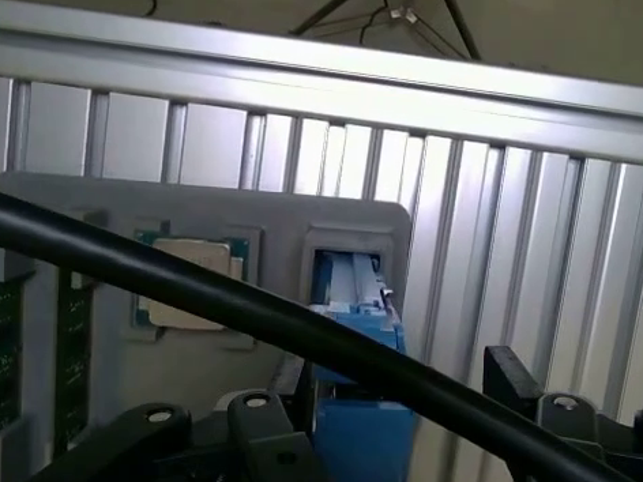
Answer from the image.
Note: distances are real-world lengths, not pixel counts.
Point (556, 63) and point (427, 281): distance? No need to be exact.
Around 39 in.
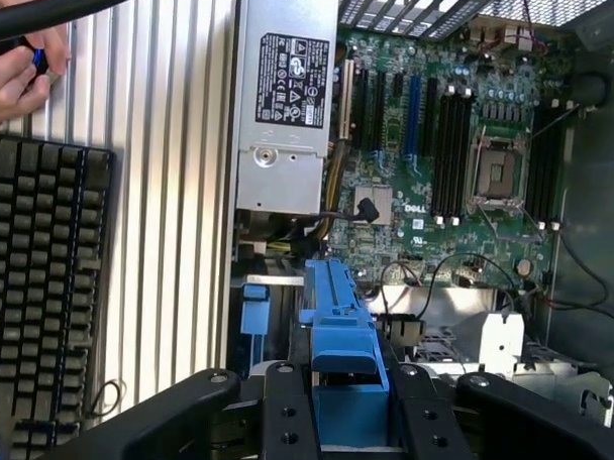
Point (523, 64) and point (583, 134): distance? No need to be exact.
Around 4 in.
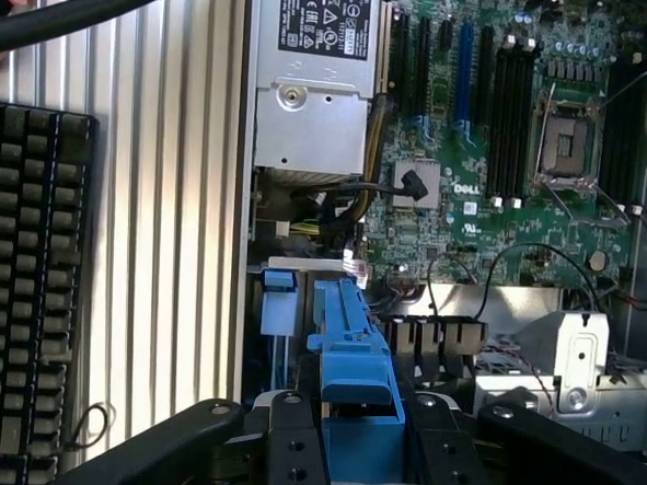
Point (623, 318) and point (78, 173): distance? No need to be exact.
Around 22 in.
